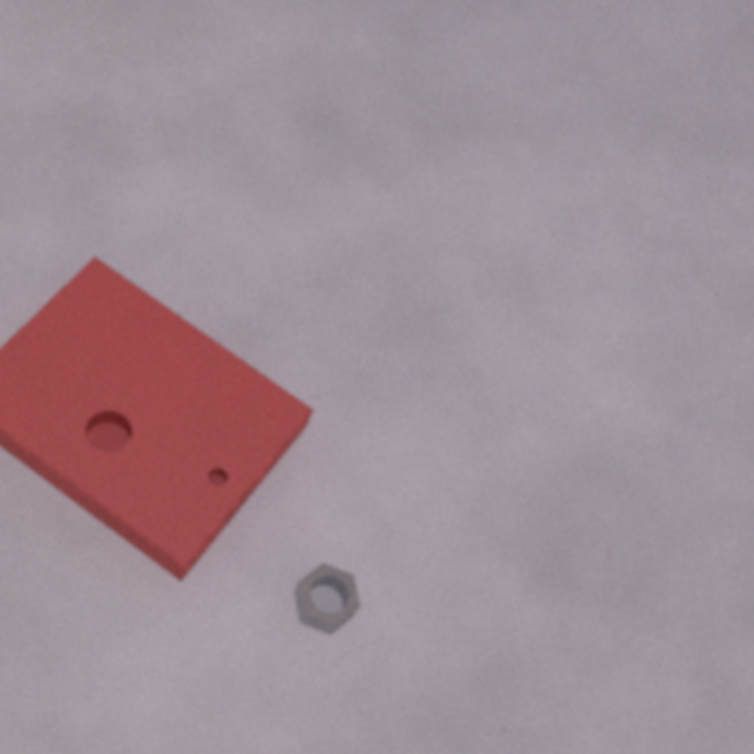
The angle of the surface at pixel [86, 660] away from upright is 90 deg.
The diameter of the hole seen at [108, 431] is 1.1 cm.
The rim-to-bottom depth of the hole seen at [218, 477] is 0.4 cm.
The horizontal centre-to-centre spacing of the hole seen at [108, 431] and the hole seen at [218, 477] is 2.7 cm.
